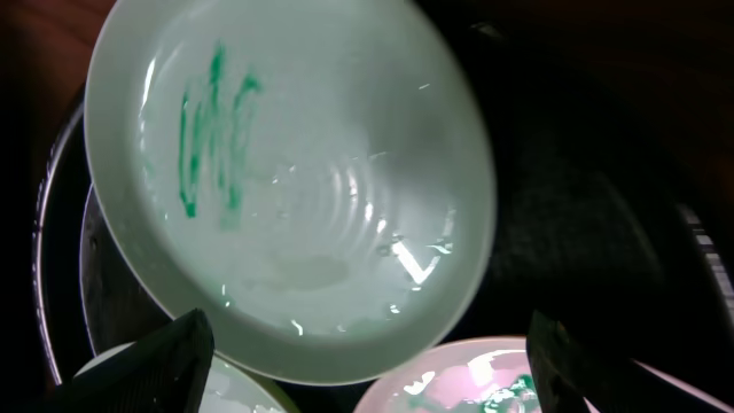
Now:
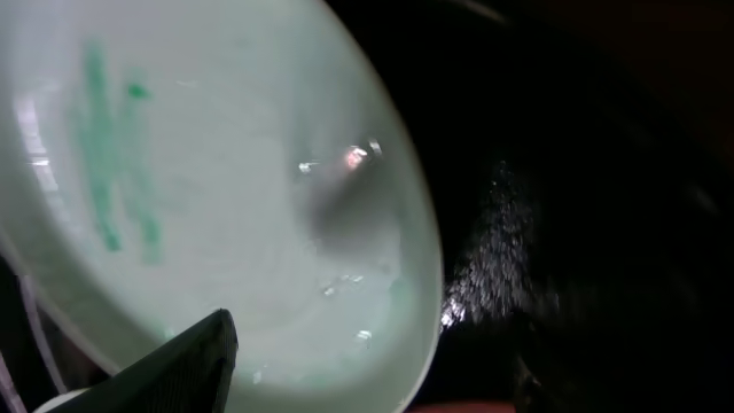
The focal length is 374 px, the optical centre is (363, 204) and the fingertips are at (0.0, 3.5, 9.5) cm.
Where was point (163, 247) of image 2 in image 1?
[239, 214]
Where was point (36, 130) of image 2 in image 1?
[142, 110]
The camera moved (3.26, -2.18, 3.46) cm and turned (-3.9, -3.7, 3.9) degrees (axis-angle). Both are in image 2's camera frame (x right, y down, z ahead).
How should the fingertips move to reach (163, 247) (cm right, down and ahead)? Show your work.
Same point in image 1: (239, 214)
Lens distortion: small
Without the rotation = (239, 214) rotated by (3.9, 3.7, -3.9) degrees = (265, 196)
Parallax in x = 265 - 163 = 102 px
Pixels from centre = 265 - 363 = -98 px
Depth = (focal length * move right - pixels from centre * move ahead) / parallax = (374 * 3.26 - (-98) * 3.46) / 102 = (1219.24 - (-339.08)) / 102 = 1558.32 / 102 = 15.3 cm
Right of the camera = (x - centre x) * depth / focal length = (163 - 363) * 15.3 / 374 = -8.2 cm
Down from the camera = (y - centre y) * depth / focal length = (247 - 204) * 15.3 / 374 = 1.8 cm
Offset = (right, down, depth) - fingertips = (-8.2, 1.8, 15.3) - (0.0, 3.5, 9.5) = (-8.2, -1.7, 5.8) cm
Between the fingers? no
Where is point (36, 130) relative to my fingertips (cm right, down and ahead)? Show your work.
Same point in image 1: (142, 110)
Lens distortion: small
Without the rotation = (142, 110) rotated by (3.9, 3.7, -3.9) degrees = (163, 101)
Parallax in x = 163 - 36 = 127 px
Pixels from centre = 163 - 363 = -200 px
Depth = (focal length * move right - pixels from centre * move ahead) / parallax = (374 * 3.26 - (-200) * 3.46) / 127 = (1219.24 - (-692)) / 127 = 1911.24 / 127 = 15.0 cm
Right of the camera: about -13.3 cm
Down from the camera: about -3.0 cm
Offset = (right, down, depth) - fingertips = (-13.3, -3.0, 15.0) - (0.0, 3.5, 9.5) = (-13.3, -6.5, 5.5) cm
Between the fingers? no
